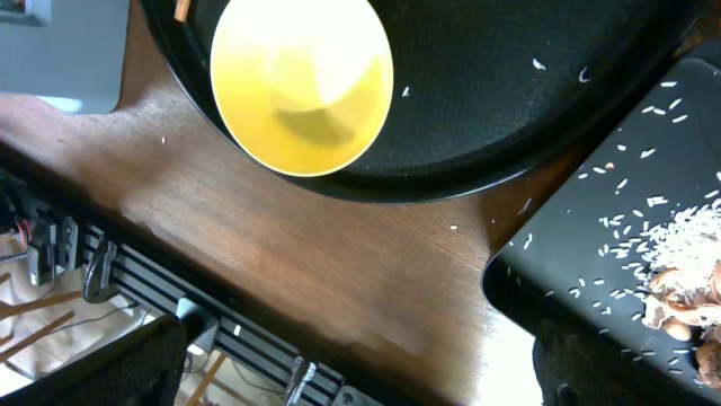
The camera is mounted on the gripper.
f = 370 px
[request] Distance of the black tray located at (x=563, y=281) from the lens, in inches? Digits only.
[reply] 10.2
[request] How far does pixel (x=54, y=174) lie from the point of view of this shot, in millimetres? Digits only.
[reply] 380
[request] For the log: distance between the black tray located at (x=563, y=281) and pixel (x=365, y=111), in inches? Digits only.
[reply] 7.3
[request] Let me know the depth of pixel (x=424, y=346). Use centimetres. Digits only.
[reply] 31.0
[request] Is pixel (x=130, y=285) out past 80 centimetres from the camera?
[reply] No.
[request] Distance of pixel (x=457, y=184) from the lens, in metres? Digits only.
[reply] 0.247
